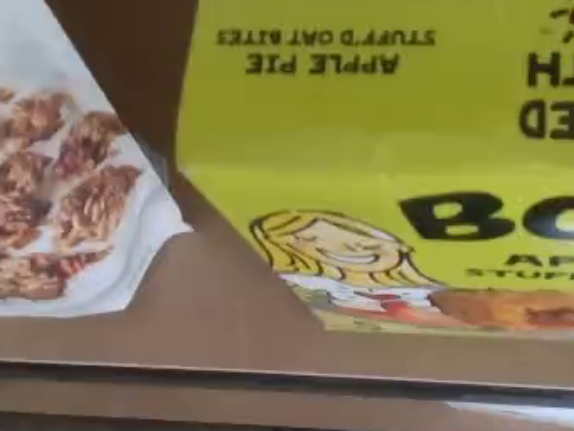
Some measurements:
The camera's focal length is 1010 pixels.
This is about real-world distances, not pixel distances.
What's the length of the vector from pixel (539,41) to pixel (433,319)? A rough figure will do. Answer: They're about 0.12 m apart.
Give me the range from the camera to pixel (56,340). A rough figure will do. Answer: Depth: 0.35 m.
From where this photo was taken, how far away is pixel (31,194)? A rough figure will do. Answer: Around 0.27 m.
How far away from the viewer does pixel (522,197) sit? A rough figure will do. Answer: Close to 0.18 m.
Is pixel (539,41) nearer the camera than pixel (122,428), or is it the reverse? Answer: Pixel (539,41) sits closer.
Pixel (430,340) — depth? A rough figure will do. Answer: About 0.32 m.
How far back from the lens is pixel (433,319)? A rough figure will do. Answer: 0.28 m from the camera.
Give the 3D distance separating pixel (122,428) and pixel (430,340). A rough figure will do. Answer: I'd say 0.83 m.
